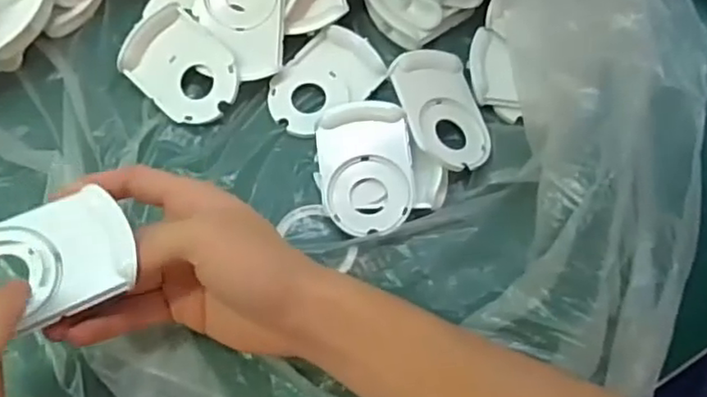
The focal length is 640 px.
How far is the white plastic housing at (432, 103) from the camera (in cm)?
41.5
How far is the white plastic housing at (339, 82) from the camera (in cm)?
42.9
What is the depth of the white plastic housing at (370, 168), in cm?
39.9
